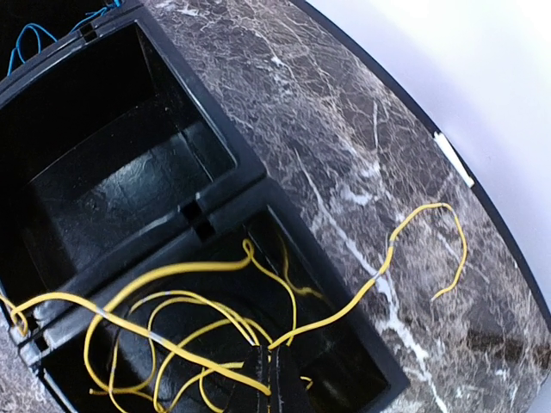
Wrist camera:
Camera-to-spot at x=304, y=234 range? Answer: Approx. 4.6 in.
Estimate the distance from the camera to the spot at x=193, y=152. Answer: Approx. 7.6 in.
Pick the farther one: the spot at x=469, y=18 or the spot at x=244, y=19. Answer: The spot at x=244, y=19.
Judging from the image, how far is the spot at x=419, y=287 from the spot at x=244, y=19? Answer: Approx. 10.7 in.
